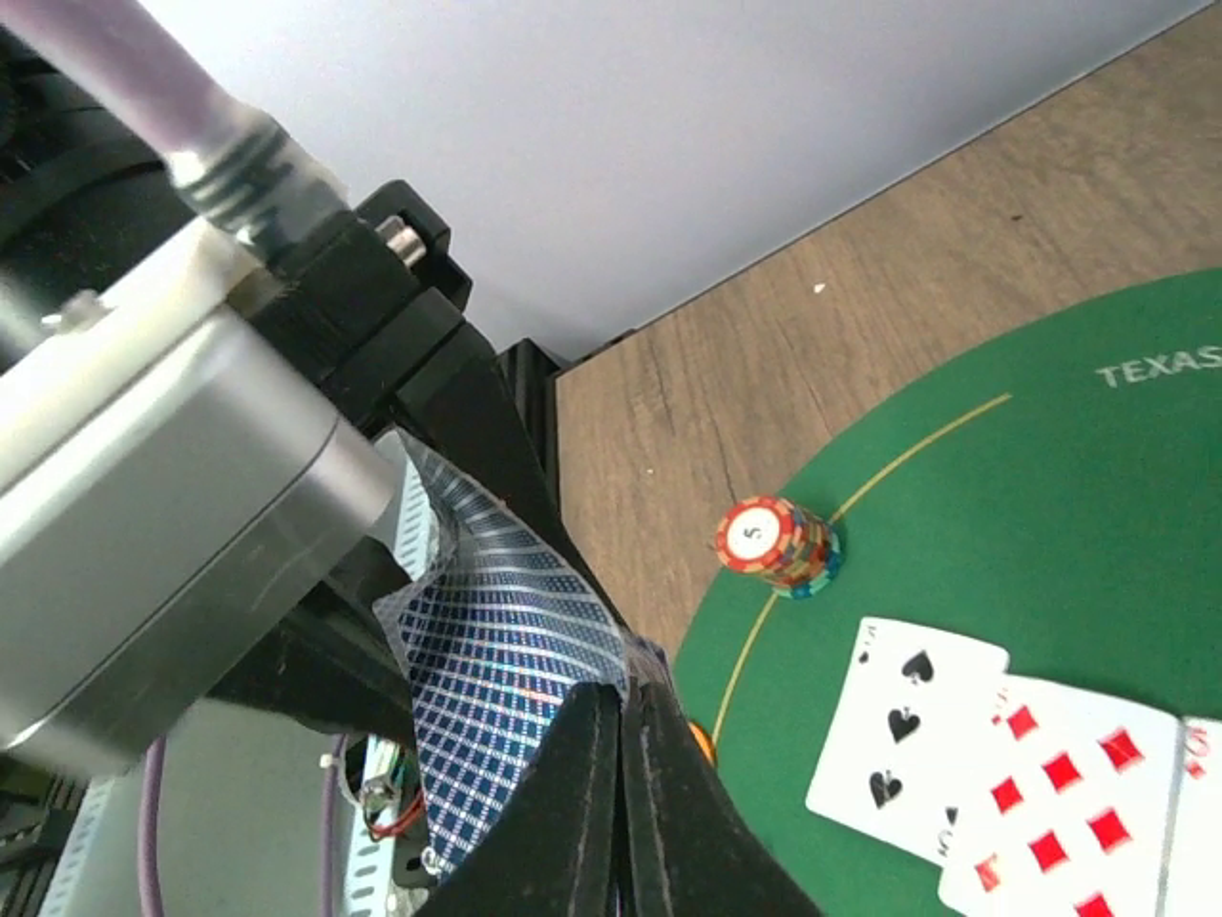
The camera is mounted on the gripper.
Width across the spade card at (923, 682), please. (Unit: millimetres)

51 mm

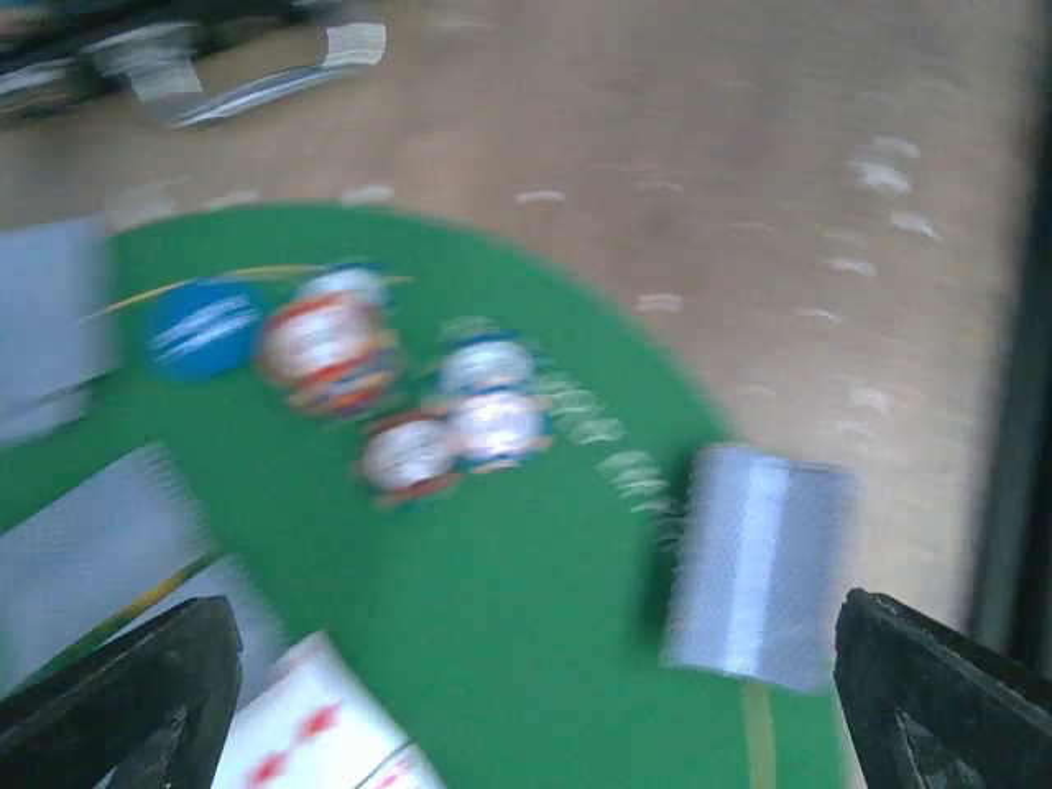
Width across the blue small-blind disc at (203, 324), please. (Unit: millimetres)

53 mm

